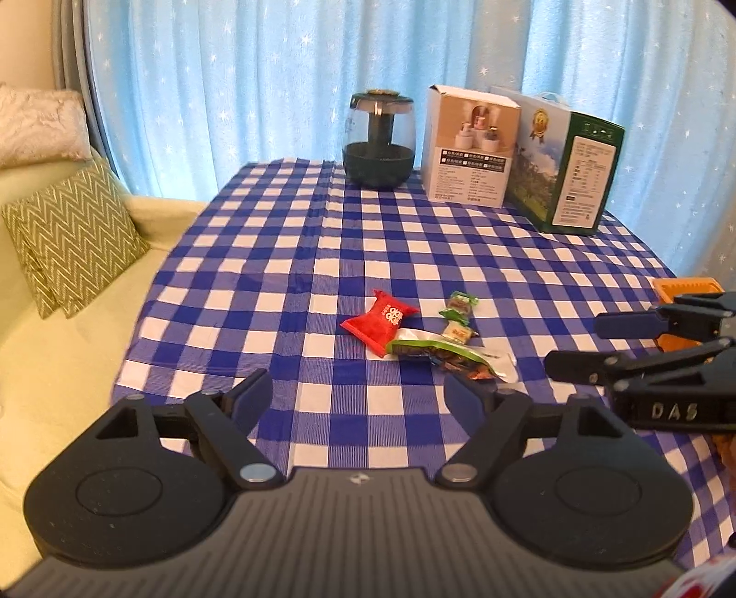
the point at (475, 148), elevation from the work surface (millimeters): 97
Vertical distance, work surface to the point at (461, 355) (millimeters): 24
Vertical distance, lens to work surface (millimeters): 233
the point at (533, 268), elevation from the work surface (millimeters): 0
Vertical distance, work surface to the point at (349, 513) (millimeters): 172
